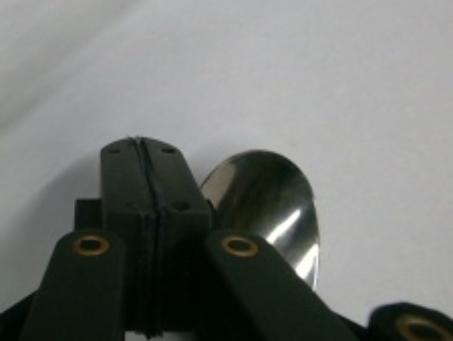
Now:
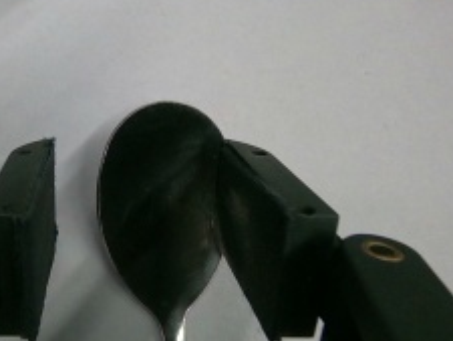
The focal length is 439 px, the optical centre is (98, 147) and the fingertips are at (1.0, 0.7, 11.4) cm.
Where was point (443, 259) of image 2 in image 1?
out of view
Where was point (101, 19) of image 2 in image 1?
[198, 41]
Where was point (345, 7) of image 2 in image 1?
out of view
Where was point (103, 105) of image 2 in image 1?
[198, 139]
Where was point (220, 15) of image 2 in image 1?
[332, 36]
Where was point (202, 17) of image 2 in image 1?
[311, 39]
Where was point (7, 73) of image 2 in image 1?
[97, 100]
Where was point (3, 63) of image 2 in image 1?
[93, 89]
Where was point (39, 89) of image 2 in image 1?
[130, 119]
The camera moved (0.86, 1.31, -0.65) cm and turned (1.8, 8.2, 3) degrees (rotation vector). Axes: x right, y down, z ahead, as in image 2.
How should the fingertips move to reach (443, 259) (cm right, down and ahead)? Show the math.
Same point in image 1: out of view, so can't triangulate
Estimated depth ≈ 12.7 cm
Right of the camera = (x − centre x) × depth ÷ focal length = (443 − 98) × 12.7 ÷ 439 = 10.0 cm
Down from the camera = (y − centre y) × depth ÷ focal length = (259 − 147) × 12.7 ÷ 439 = 3.2 cm
From the fingertips = (right, down, depth) − fingertips = (10.0, 3.2, 12.7) − (1.0, 0.7, 11.4) = (9.0, 2.5, 1.3) cm
Between the fingers? no
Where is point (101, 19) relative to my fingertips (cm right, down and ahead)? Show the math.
Same point in image 1: (198, 41)
Lens distortion: small
With the camera's turn undone = (198, 41) rotated by (-1.8, -8.2, -3) degrees = (128, 54)
Parallax in y = 54 − 19 = 35 px
Pixels from centre = 54 − 147 = -93 px
Depth = (focal length × move down − pixels from centre × move ahead) ÷ parallax = (439 × 1.31 − (-93) × (-0.65)) ÷ 35 = (575.09 − 60.45) ÷ 35 = 514.64 ÷ 35 = 14.7 cm
Right of the camera = (x − centre x) × depth ÷ focal length = (101 − 98) × 14.7 ÷ 439 = 0.1 cm
Down from the camera = (y − centre y) × depth ÷ focal length = (19 − 147) × 14.7 ÷ 439 = -4.3 cm
From the fingertips = (right, down, depth) − fingertips = (0.1, -4.3, 14.7) − (1.0, 0.7, 11.4) = (-0.9, -5.0, 3.3) cm
Between the fingers? no
